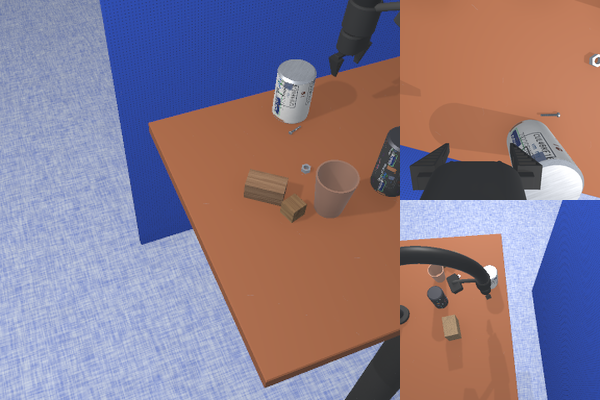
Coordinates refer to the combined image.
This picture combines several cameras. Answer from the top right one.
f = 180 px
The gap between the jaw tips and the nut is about 0.215 m.
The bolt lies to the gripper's right.
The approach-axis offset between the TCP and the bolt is 0.103 m.
